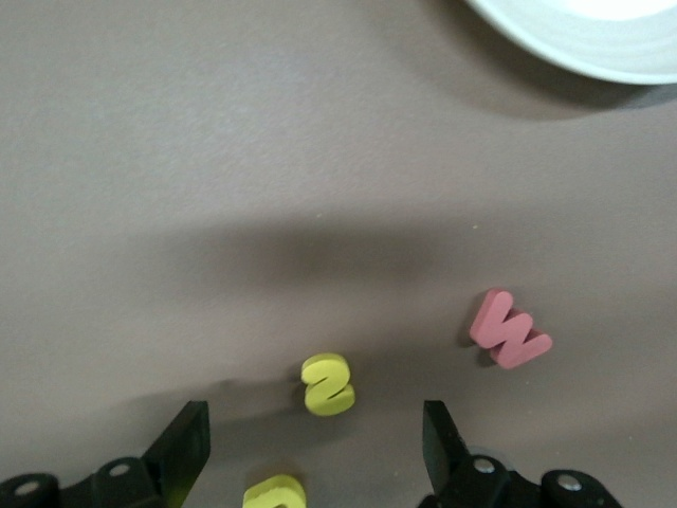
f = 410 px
Tell me the distance between the camera and the point at (455, 468). Measure in mm. Roughly 113 mm.
I'd like the distance from the camera to the point at (494, 227). Measure in mm. The camera is 171 mm from the point at (494, 227).
Who's farther from the camera here, the point at (581, 259) or the point at (83, 104)? The point at (581, 259), by depth.
From the point at (83, 104), how far is the point at (568, 326) (mm)? My estimate is 216 mm.
